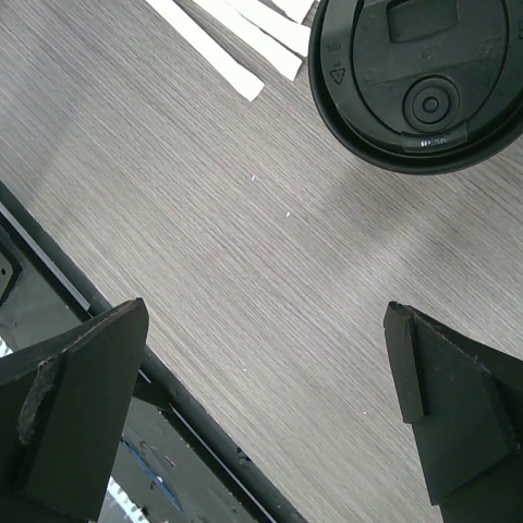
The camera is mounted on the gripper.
The lateral offset of the black lid at <426, 86> from the gripper fingertips is five centimetres to the right.
Depth-wise, along the approach, the black lid at <426, 86> lies in front of the fingers by five centimetres.
